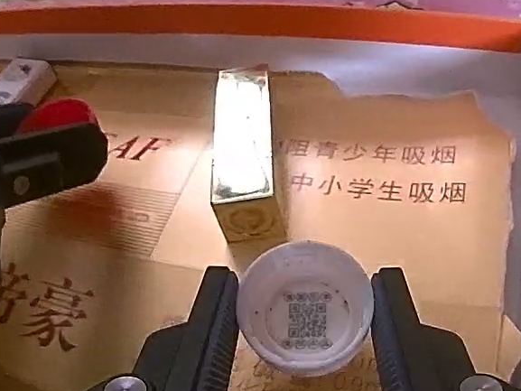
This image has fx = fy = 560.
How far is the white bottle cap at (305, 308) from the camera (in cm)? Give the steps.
Real span: about 2.9 cm
Endpoints: (305, 241), (305, 376)
Span in the image = 376 - 241 = 135 px
Distance = focal length * real span / span in the image = 560 * 2.9 / 135 = 12.0 cm
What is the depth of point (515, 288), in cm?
13.6
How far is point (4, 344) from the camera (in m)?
0.15
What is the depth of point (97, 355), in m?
0.14
